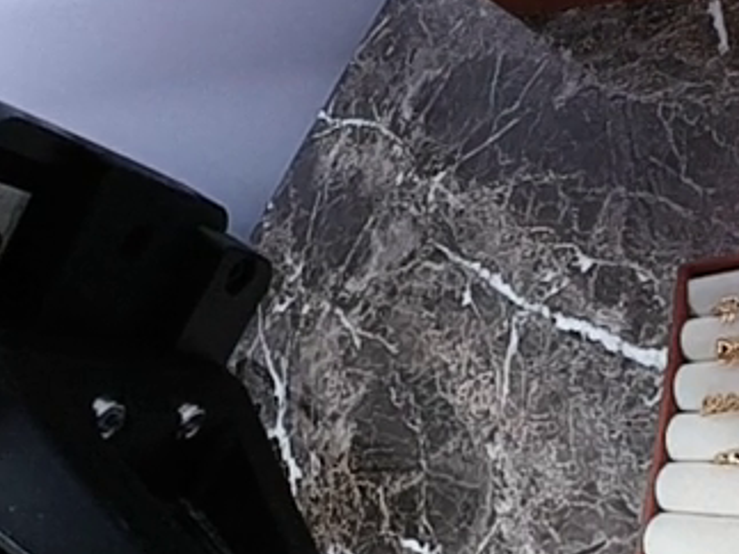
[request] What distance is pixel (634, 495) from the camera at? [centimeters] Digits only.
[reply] 23.6
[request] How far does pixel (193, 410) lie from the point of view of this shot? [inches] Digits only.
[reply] 5.0
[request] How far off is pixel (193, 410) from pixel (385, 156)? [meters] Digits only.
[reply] 0.376
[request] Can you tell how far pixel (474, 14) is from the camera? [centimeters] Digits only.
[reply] 46.2
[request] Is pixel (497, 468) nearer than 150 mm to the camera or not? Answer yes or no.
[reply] No
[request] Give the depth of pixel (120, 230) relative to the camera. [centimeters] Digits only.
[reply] 12.5
